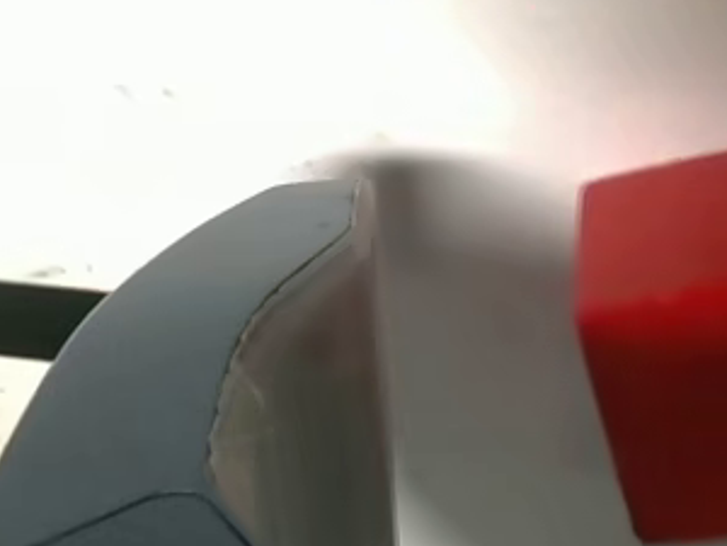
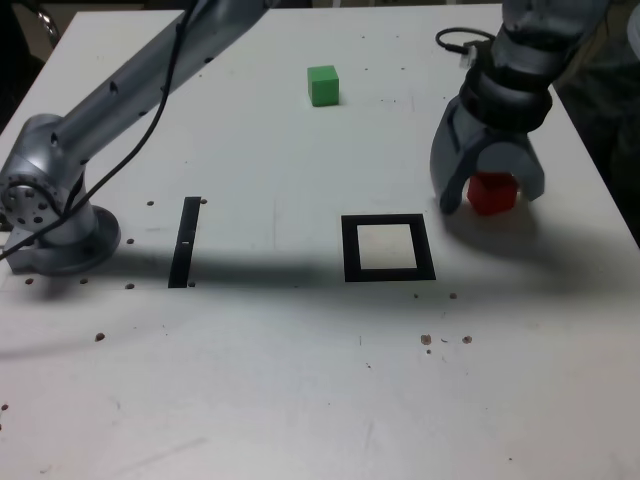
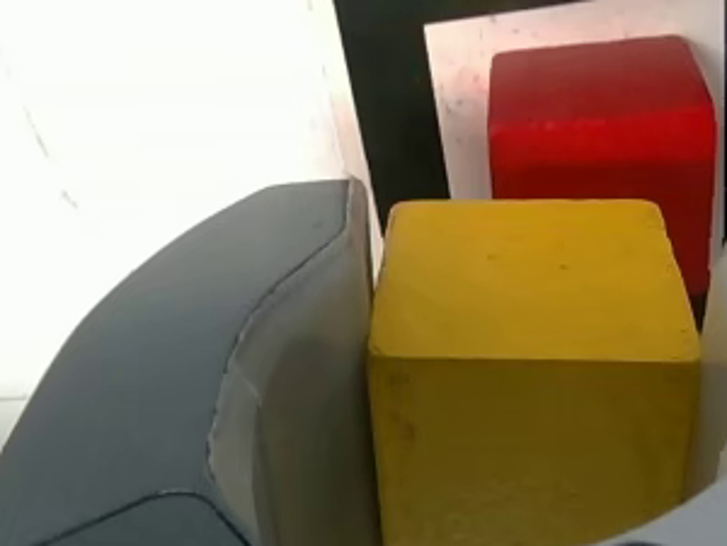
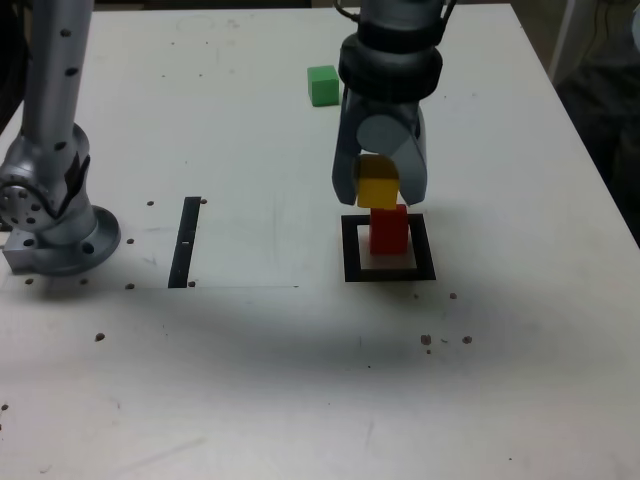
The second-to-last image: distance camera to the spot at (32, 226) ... 241 mm
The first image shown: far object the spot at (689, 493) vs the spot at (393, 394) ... The spot at (393, 394)
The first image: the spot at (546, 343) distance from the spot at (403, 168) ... 40 mm
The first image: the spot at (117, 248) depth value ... 174 mm
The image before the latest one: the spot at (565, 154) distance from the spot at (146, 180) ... 111 mm
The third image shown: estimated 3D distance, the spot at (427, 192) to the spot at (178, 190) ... 60 mm
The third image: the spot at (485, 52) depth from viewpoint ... 202 mm
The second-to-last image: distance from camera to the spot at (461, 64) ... 204 mm
